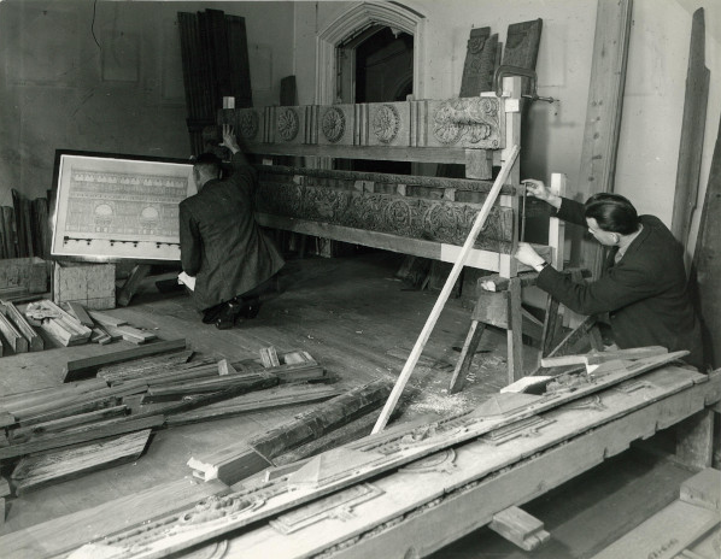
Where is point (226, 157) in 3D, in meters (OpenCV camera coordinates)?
(-1.43, -1.30, 7.84)

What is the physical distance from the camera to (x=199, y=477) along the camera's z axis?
327 centimetres

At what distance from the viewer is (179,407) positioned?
4.21 metres

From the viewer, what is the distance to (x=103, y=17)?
8635 millimetres

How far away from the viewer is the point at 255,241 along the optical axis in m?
6.26

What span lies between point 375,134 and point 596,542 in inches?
134

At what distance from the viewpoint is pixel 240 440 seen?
3908 millimetres

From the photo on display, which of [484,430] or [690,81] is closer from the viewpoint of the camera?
[484,430]

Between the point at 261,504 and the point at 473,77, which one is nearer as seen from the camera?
the point at 261,504

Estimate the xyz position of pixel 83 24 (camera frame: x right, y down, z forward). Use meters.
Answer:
(-3.20, -2.95, 8.54)

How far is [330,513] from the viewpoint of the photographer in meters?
2.35

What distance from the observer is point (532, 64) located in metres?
6.60

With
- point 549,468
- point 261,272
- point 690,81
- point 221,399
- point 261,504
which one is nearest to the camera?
point 261,504

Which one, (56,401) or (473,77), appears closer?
(56,401)

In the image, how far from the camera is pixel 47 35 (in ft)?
27.5

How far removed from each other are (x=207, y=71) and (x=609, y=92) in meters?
5.25

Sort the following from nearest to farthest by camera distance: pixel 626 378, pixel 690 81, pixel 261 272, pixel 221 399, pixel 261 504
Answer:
pixel 261 504
pixel 626 378
pixel 221 399
pixel 690 81
pixel 261 272

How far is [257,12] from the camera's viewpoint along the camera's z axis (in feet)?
32.0

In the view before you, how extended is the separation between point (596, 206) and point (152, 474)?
279cm

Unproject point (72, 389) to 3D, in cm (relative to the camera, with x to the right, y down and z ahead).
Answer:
(-173, 66, 444)

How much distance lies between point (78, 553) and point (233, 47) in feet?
27.3

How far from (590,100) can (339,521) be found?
465 centimetres

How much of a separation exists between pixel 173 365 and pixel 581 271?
284 cm
